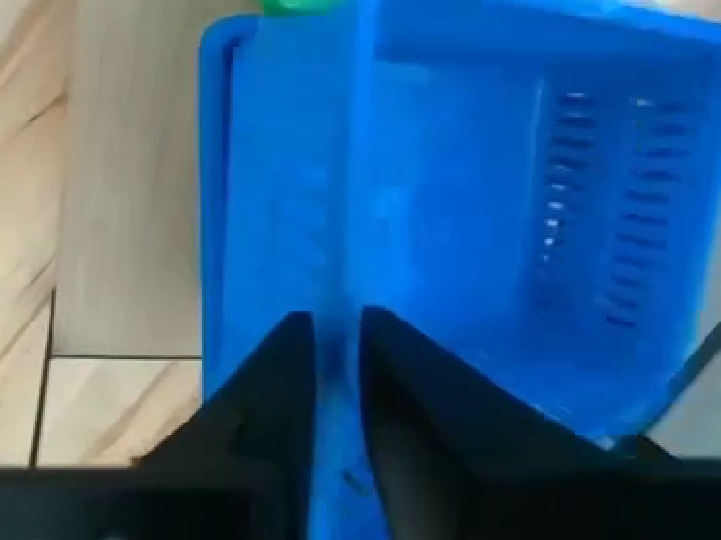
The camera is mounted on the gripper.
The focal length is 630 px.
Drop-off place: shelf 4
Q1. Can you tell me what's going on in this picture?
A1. A robot or hand-held gripper with dark fingers is reaching over a blue plastic basket with slots in its base, with a wood-patterned surface visible on the left.

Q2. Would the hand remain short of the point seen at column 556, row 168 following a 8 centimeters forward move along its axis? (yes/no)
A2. yes

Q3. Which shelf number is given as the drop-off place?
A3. The drop-off place is shelf 4.

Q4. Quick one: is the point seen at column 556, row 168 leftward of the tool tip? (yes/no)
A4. no

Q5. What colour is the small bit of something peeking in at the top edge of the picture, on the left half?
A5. Bright green

